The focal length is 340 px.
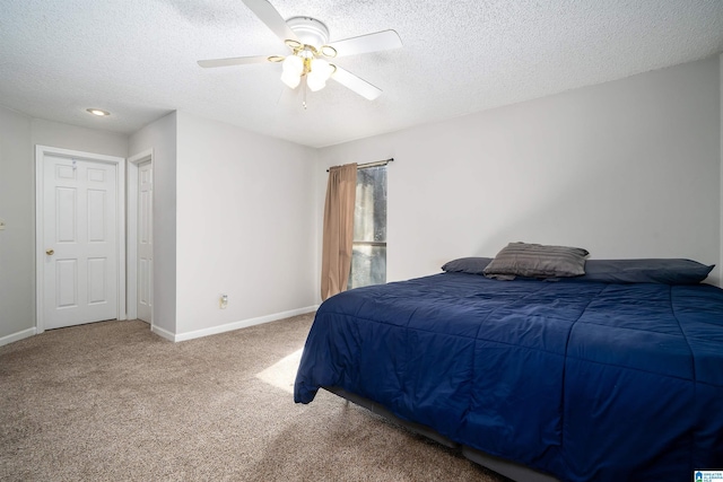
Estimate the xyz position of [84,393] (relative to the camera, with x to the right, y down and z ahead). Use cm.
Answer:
(-189, 104, 231)

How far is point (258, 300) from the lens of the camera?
163 inches

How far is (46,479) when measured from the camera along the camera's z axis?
1.49 metres

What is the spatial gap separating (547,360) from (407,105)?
8.88ft

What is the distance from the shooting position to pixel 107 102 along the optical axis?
3191 mm

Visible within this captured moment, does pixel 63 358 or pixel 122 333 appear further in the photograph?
pixel 122 333

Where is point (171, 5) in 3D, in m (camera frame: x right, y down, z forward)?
(-1.04, -1.28, 1.84)

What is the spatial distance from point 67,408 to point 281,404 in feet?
4.35

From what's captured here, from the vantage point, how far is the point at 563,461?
45.8 inches

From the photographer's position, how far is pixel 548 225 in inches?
119

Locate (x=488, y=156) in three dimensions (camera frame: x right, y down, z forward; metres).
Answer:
(1.27, -0.85, 3.38)

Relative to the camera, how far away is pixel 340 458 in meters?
1.64

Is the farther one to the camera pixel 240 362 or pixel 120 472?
pixel 240 362

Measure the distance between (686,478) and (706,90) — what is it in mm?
2710

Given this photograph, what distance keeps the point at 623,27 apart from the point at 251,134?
11.6ft

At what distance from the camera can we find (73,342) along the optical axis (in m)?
3.36

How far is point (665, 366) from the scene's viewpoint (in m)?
1.01

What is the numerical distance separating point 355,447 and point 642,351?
1335mm

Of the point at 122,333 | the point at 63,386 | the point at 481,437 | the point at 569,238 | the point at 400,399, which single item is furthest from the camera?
the point at 122,333

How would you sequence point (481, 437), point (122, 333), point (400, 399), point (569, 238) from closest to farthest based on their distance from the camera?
point (481, 437), point (400, 399), point (569, 238), point (122, 333)

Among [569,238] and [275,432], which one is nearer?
[275,432]

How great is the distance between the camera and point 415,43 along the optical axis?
7.25 feet

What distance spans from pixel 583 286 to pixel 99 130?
17.2 ft
